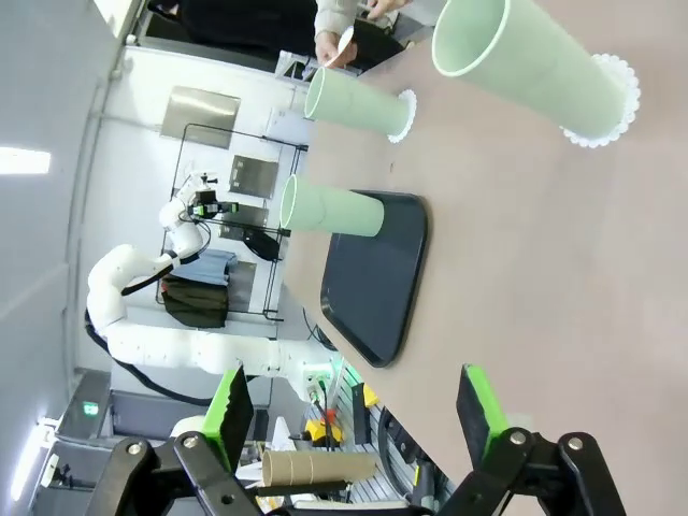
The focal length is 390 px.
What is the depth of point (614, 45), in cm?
25.5
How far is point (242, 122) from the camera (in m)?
4.040
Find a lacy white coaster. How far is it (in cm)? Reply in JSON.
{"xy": [613, 65], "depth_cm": 25.8}
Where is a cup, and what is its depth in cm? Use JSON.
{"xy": [312, 206], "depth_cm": 57.9}
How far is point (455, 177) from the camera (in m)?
0.475
